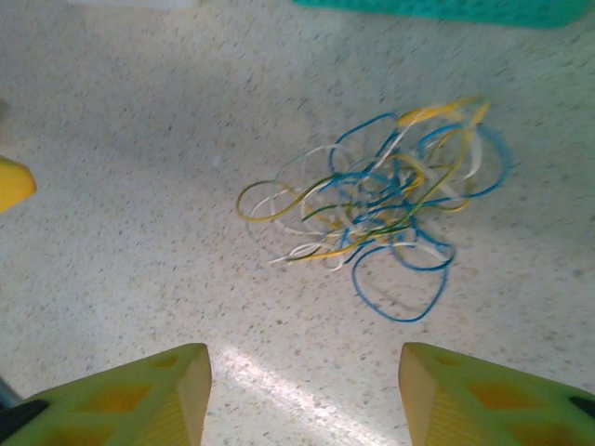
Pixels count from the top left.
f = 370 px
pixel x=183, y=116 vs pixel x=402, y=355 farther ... pixel x=183, y=116
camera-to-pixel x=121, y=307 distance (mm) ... 318
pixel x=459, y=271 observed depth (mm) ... 217
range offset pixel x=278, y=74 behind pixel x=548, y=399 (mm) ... 222
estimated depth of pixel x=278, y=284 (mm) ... 262
